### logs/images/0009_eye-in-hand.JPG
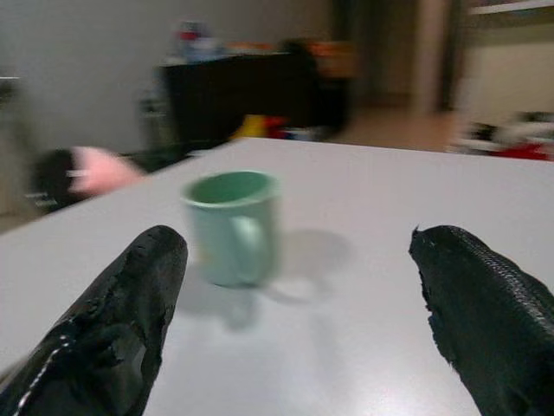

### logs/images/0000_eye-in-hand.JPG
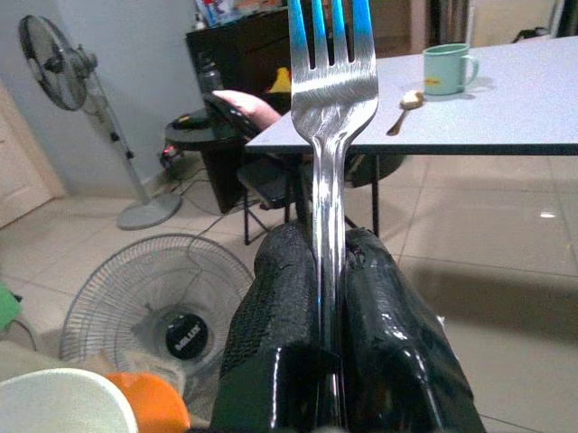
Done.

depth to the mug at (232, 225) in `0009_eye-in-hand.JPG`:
27.1 cm
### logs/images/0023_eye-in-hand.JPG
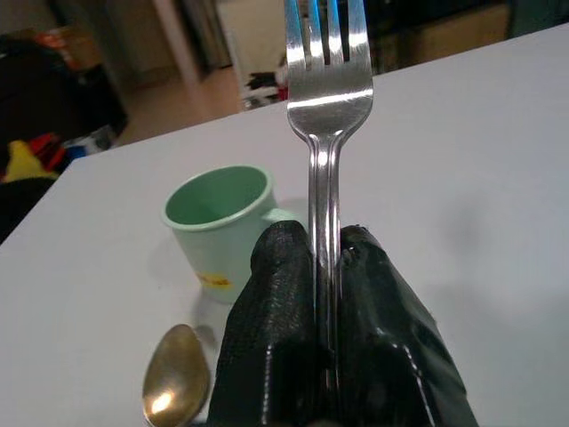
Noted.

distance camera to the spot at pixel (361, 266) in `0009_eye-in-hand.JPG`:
32.8 cm
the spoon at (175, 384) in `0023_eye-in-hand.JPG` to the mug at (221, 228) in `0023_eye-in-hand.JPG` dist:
10.6 cm
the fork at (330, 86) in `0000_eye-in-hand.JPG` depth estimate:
11.9 cm
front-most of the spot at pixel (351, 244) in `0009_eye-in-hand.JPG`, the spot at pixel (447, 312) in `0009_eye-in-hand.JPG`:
The spot at pixel (447, 312) in `0009_eye-in-hand.JPG`
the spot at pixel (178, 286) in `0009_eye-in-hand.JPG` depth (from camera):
9.5 cm
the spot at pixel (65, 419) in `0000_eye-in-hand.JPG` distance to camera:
21.9 cm
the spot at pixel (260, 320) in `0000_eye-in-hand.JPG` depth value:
6.3 cm
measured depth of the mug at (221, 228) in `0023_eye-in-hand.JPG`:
24.7 cm
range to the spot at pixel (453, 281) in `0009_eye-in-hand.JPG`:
8.1 cm
